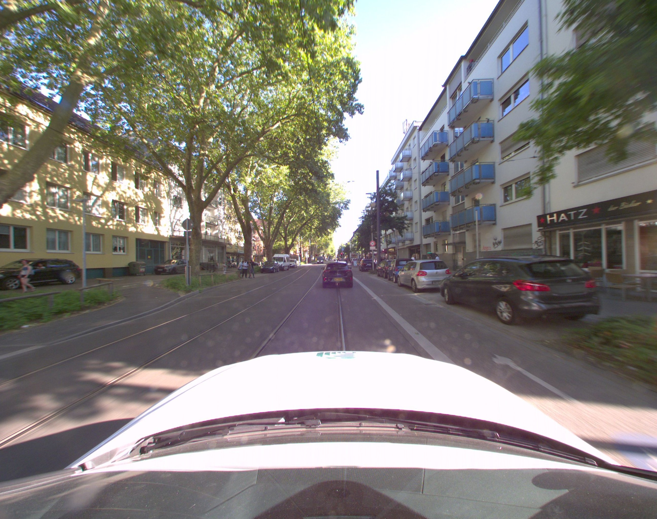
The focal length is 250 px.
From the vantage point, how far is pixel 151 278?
2246 cm

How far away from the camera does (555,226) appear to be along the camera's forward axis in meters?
11.4

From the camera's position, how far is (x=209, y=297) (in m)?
10.9

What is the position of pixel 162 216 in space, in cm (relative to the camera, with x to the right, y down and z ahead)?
(-2111, -513, 3043)

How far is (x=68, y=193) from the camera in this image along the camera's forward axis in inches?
780

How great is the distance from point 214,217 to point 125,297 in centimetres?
3588

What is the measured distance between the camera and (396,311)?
23.7 ft

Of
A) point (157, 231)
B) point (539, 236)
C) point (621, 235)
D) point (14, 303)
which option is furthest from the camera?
point (157, 231)

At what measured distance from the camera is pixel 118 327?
619 cm

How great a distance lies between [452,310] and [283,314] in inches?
199

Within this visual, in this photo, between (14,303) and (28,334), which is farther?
(14,303)

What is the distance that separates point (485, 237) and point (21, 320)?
73.0 ft

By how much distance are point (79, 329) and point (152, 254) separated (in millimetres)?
27702

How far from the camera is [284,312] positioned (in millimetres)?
7347

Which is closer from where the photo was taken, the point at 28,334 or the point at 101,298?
the point at 28,334

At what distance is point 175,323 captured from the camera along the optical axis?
625 centimetres

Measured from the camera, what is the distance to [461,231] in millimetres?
21279

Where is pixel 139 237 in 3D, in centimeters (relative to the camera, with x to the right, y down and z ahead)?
(-2093, -219, 2661)

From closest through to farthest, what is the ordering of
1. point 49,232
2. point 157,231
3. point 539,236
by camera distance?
point 539,236 → point 49,232 → point 157,231

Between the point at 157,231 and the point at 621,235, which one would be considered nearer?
the point at 621,235

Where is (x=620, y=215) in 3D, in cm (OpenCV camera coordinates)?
(1071, -157, 915)

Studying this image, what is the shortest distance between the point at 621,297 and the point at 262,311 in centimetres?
1104

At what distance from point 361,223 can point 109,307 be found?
4081cm
